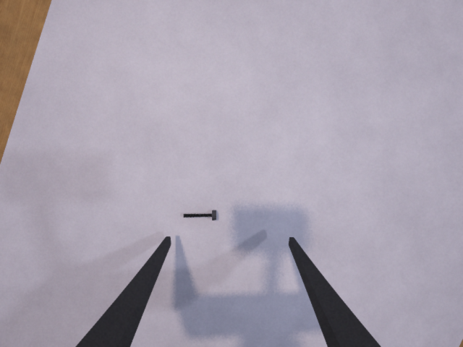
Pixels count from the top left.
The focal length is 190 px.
Question: Camera view: the bolt left or right of the gripper?
Answer: left

Question: I need to point straight at point 456,339. How much left/right, how much up/down, in centimetres?
Answer: 28.1 to the right; 16.1 down

Question: Measure how far point 86,118 is from the gripper's fingertips. Report lengths in centimetres. Leave out the unit.
Answer: 16.7

